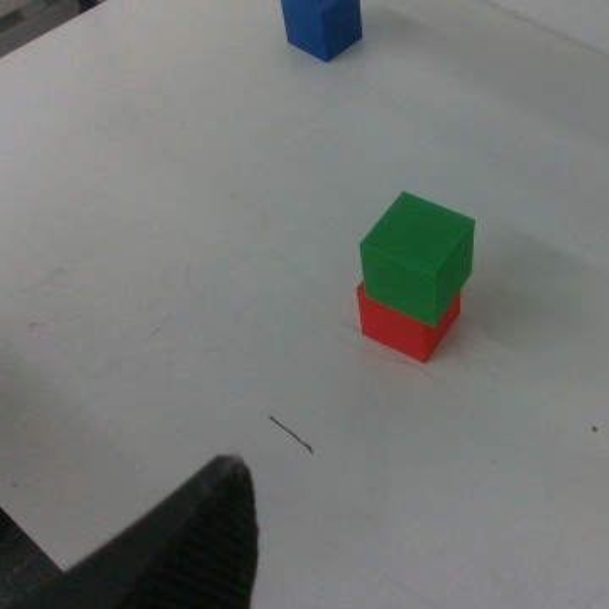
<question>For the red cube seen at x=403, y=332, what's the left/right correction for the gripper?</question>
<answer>left 1.7 cm</answer>
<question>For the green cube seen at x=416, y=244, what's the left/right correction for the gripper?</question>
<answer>left 0.8 cm</answer>
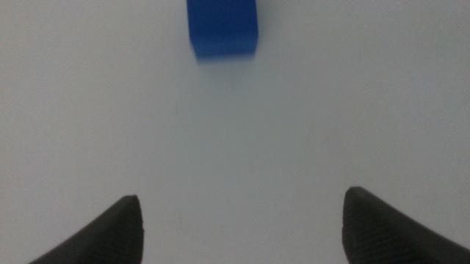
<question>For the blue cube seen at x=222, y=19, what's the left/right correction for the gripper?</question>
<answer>left 1.3 cm</answer>
